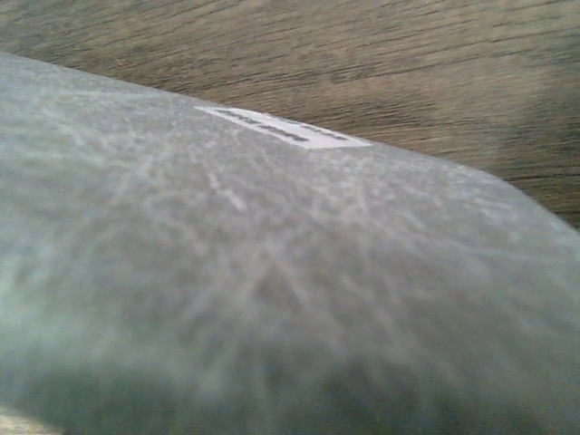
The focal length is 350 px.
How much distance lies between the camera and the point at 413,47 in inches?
3.28

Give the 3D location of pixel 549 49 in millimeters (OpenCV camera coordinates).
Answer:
(58, -37, 78)

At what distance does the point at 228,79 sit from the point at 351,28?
0.112 ft

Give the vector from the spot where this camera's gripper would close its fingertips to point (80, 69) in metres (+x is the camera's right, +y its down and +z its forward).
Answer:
(-0.064, -0.079, 0.009)

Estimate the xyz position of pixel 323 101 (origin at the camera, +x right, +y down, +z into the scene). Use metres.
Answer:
(0.009, -0.030, 0.091)

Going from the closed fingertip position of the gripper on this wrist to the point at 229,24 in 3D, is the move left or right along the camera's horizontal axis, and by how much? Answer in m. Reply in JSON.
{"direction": "left", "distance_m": 0.017}

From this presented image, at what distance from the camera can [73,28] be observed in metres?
0.10

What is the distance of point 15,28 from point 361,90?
0.10 m

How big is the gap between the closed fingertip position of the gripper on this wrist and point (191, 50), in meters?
0.09

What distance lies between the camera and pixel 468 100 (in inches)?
3.29

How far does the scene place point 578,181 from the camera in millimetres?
83

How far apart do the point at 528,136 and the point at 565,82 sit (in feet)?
0.04

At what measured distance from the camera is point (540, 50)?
0.08 m

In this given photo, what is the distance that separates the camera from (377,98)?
8.8cm

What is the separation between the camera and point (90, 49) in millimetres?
102

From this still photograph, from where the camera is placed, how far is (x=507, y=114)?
3.25 inches

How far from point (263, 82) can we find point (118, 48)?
4.4cm

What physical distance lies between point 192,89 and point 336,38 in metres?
0.04

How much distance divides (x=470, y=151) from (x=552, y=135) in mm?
18

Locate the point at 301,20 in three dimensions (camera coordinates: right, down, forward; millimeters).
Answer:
(3, -49, 87)

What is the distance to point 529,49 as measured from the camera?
78mm
